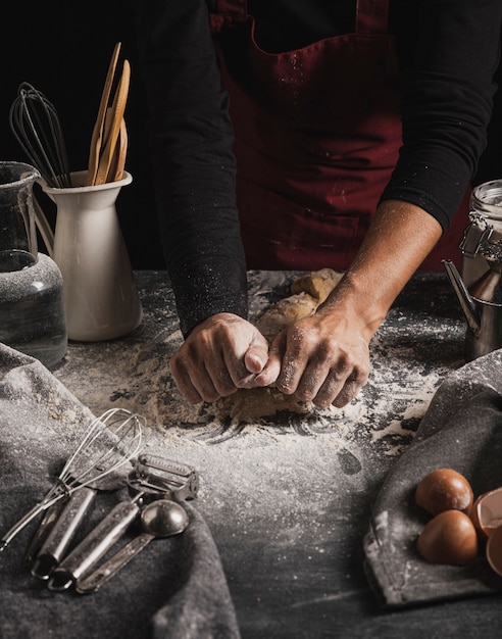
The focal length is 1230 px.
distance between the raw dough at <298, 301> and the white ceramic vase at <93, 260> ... 27 centimeters.
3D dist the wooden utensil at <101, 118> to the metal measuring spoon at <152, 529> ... 53 centimeters.
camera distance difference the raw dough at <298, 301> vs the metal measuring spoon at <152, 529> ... 39 centimeters.
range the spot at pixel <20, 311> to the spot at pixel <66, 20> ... 95 centimeters.
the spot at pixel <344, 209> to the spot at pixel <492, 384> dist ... 53 centimeters.
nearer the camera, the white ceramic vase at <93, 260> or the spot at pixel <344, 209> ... The white ceramic vase at <93, 260>.
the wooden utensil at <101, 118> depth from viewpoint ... 150 centimeters.
